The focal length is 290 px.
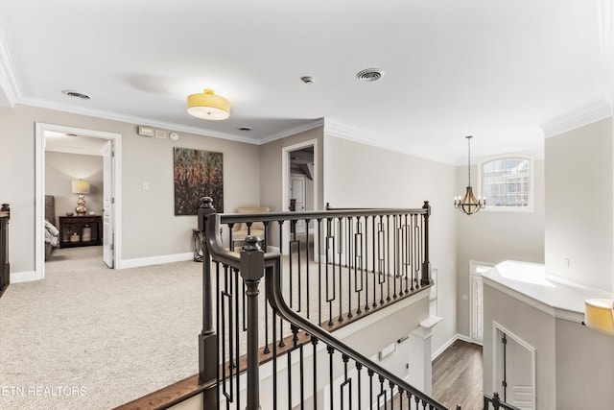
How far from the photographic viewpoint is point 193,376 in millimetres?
1604

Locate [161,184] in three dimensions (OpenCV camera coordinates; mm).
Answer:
(-2371, -329, 4691)

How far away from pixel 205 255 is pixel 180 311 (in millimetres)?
1456

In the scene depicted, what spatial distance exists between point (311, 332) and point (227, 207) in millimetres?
4539

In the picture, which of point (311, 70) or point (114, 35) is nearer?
point (114, 35)

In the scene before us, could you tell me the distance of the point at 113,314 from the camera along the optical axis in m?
2.53

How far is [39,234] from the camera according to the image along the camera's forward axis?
3.70m

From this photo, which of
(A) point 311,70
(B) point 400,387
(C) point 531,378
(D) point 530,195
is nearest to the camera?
(B) point 400,387

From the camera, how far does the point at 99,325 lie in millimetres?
2303

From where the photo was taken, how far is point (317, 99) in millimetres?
3668

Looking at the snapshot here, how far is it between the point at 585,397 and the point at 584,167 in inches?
115

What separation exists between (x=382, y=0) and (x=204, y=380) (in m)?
2.55

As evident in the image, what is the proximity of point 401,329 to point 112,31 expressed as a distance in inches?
148

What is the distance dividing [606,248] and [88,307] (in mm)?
6056

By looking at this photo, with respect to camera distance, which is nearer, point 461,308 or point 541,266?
point 541,266

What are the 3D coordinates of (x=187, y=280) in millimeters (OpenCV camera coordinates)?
(-1523, 967, 3668)

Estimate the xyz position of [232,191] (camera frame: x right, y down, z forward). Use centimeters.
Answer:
(-142, -26, 550)

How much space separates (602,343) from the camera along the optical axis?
3209 millimetres

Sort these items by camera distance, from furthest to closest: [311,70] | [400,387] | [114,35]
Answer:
[311,70], [114,35], [400,387]

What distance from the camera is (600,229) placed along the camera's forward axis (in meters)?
3.83

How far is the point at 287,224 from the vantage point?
5.83 m

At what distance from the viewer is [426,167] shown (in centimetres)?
694

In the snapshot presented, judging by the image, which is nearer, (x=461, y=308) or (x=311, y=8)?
(x=311, y=8)
